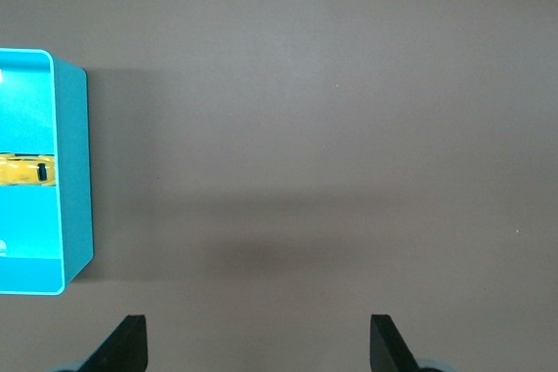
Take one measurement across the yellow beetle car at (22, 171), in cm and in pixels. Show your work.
Real span ≈ 4.6 cm
Edges: (22, 184), (23, 154)
Span in the image = √((23 - 22)² + (184 - 154)²) = 30 px
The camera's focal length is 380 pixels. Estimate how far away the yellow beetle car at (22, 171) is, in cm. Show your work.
Distance from the camera = focal length × real span / span in the image = 380 × 4.6 / 30 = 58.3 cm
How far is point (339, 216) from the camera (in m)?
0.601
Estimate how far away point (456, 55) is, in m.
0.563
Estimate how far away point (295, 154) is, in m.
0.585
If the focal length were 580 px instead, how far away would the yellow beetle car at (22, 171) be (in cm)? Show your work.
Distance from the camera = focal length × real span / span in the image = 580 × 4.6 / 30 = 88.9 cm
